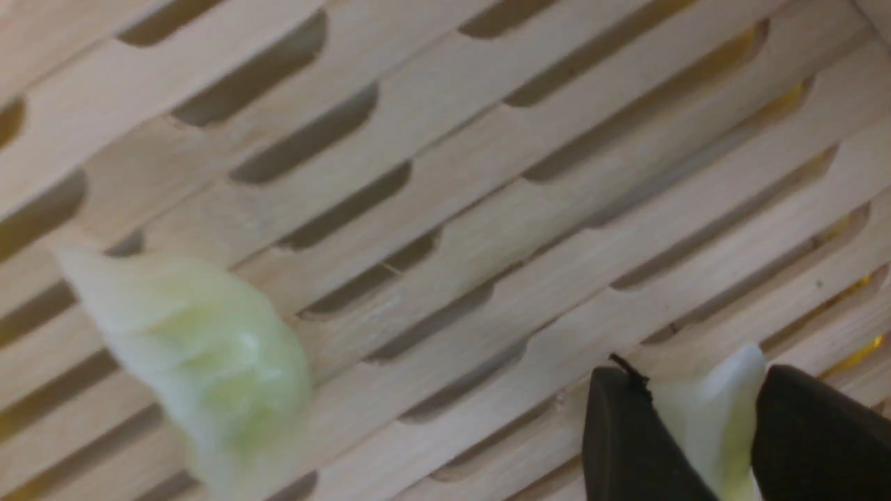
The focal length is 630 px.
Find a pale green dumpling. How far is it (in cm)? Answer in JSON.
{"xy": [199, 338], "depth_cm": 9.9}
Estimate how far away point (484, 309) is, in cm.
12.0
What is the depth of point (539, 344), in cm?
12.3
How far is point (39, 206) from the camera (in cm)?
10.8
